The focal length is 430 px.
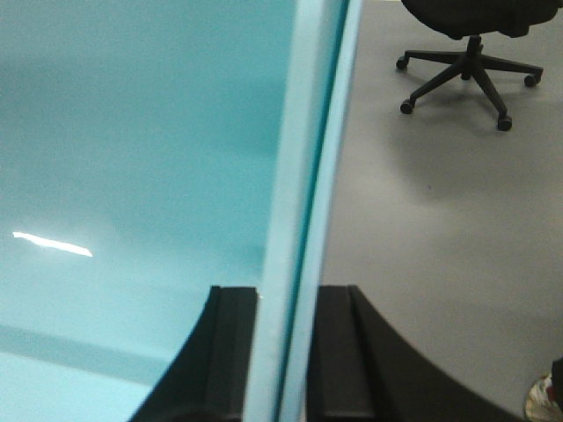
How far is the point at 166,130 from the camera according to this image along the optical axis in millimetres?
188

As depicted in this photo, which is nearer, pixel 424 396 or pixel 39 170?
pixel 424 396

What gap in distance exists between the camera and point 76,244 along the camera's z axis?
207 mm

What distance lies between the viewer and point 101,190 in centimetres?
19.7

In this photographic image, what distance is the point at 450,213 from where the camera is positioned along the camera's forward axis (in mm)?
1486

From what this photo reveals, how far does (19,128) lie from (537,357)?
135.2cm

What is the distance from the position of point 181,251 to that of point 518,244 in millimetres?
1425

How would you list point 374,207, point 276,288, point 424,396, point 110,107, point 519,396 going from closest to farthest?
point 424,396, point 276,288, point 110,107, point 519,396, point 374,207

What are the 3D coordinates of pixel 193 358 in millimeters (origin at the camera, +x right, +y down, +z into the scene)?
(-17, 31, 84)

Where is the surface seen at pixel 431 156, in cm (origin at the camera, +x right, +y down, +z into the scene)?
(56.5, -15.7, 163.8)

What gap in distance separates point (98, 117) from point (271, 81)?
0.079 meters

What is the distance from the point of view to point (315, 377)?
0.078 m

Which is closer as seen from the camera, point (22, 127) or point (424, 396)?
point (424, 396)

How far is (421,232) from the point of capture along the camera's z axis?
143.2cm

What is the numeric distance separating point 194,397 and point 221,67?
147 millimetres

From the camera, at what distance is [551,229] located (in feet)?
4.679

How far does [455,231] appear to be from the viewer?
1425 millimetres

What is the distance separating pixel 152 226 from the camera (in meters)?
0.197

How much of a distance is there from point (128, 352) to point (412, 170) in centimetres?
151.6

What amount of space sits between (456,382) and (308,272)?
0.115ft

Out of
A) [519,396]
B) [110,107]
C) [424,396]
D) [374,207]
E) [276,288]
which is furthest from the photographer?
[374,207]

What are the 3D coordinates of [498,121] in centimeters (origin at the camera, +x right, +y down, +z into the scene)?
(86.3, -30.6, 174.1)

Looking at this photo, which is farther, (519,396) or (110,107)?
(519,396)
